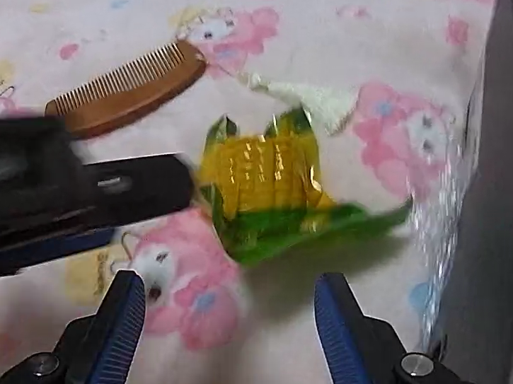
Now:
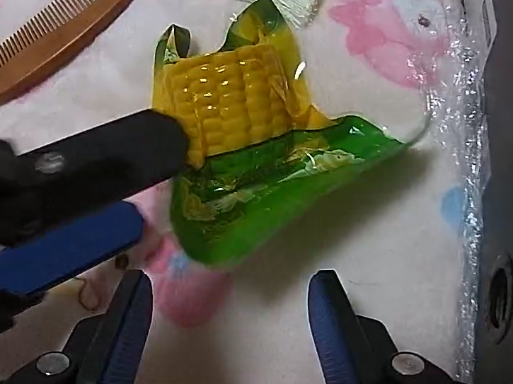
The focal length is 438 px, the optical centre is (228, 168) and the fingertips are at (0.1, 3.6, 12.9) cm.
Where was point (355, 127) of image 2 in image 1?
[354, 212]
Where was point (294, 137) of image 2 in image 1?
[306, 211]
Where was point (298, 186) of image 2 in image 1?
[302, 246]
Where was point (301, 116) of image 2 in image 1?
[314, 197]
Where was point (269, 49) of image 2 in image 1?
[297, 141]
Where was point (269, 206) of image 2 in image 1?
[279, 258]
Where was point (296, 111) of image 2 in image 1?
[311, 192]
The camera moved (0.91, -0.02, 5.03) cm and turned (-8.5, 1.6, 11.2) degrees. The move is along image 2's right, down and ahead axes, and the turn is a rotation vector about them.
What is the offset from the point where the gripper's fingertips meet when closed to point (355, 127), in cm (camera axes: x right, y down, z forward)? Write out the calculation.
In image 1: (354, 212)
Lens distortion: too large to triangulate
Estimated depth ~ 15.0 cm
Right of the camera ~ 4.5 cm
Down from the camera ~ -1.4 cm
From the fingertips = (right, down, depth) - fingertips = (4.5, -1.4, 15.0) - (0.1, 3.6, 12.9) = (4.4, -5.0, 2.1) cm
Would closing now pinch that exact spot? no
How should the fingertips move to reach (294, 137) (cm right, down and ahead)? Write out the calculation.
In image 1: (306, 211)
Lens distortion: small
Corrected for the turn = (306, 211) rotated by (8.5, -1.6, -11.2) degrees = (294, 132)
Disparity in y = 132 - 137 = -5 px, too small to triangulate
Estimated depth ~ 15.0 cm
Right of the camera = (x - centre x) * depth / focal length = (294 - 228) * 15.0 / 438 = 2.3 cm
Down from the camera = (y - centre y) * depth / focal length = (137 - 168) * 15.0 / 438 = -1.1 cm
From the fingertips = (right, down, depth) - fingertips = (2.3, -1.1, 15.0) - (0.1, 3.6, 12.9) = (2.2, -4.7, 2.1) cm
Would closing now pinch that exact spot? no
